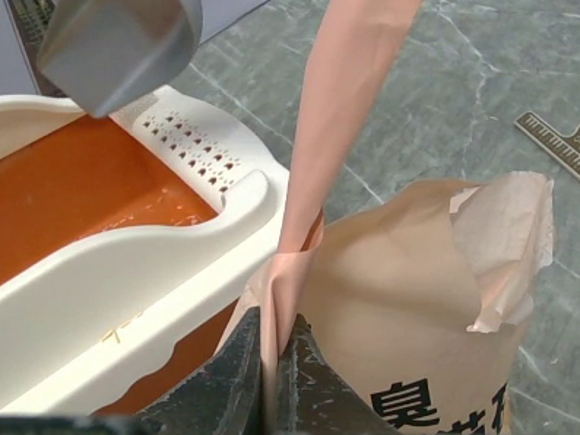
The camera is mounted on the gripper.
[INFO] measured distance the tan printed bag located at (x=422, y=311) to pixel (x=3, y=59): 653 mm.
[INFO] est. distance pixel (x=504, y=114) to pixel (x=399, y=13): 525 mm.
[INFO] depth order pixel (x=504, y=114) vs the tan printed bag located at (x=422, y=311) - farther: Pixel (x=504, y=114).
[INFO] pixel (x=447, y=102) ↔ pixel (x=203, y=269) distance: 375 mm.
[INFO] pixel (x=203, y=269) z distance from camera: 353 mm.
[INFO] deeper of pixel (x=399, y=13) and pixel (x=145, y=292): Pixel (x=145, y=292).
